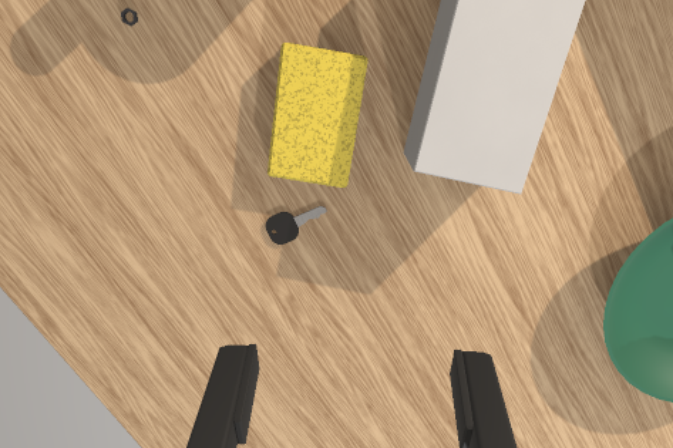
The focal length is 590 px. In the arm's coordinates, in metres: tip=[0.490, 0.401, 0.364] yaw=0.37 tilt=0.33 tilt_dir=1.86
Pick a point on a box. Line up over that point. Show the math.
Box: pixel (495, 64)
Where the gripper would land: (348, 150)
Gap right in the image ≈ 0.086 m
Gap up in the image ≈ 0.059 m
Image right, in the arm's axes = (cos(yaw), sin(yaw)) = (cos(0.37), sin(0.37)) = (0.932, 0.362)
Image up, in the arm's axes = (-sin(yaw), cos(yaw)) = (-0.362, 0.932)
Move = gap right · image right + gap up · image up = 0.086 · (0.932, 0.362) + 0.059 · (-0.362, 0.932) = (0.059, 0.086) m
Goal = tip + move = (0.490, 0.401) + (0.059, 0.086) = (0.549, 0.487) m
Distance to move = √(0.059² + 0.086²) = 0.104 m
Lined up already (within 0.02 m)? 0.104 ≥ 0.02, so no
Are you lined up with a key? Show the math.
Key: pixel (289, 224)
Where the gripper would land: (348, 150)
Gap right in the image ≈ -0.045 m
Gap up in the image ≈ -0.060 m
Image right, in the arm's axes = (cos(yaw), sin(yaw)) = (cos(0.37), sin(0.37)) = (0.932, 0.362)
Image up, in the arm's axes = (-sin(yaw), cos(yaw)) = (-0.362, 0.932)
Move = gap right · image right + gap up · image up = -0.045 · (0.932, 0.362) + (-0.060) · (-0.362, 0.932) = (-0.020, -0.072) m
Goal = tip + move = (0.490, 0.401) + (-0.020, -0.072) = (0.470, 0.329) m
Distance to move = √((-0.020)² + (-0.072)²) = 0.075 m
Lined up (within 0.02 m)? 0.075 ≥ 0.02, so no
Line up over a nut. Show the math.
Nut: pixel (124, 17)
Where the gripper would land: (348, 150)
Gap right in the image ≈ -0.154 m
Gap up in the image ≈ 0.084 m
Image right, in the arm's axes = (cos(yaw), sin(yaw)) = (cos(0.37), sin(0.37)) = (0.932, 0.362)
Image up, in the arm's axes = (-sin(yaw), cos(yaw)) = (-0.362, 0.932)
Move = gap right · image right + gap up · image up = -0.154 · (0.932, 0.362) + 0.084 · (-0.362, 0.932) = (-0.174, 0.023) m
Goal = tip + move = (0.490, 0.401) + (-0.174, 0.023) = (0.316, 0.424) m
Distance to move = √((-0.174)² + 0.023²) = 0.176 m
Lined up already (within 0.02 m)? 0.176 ≥ 0.02, so no
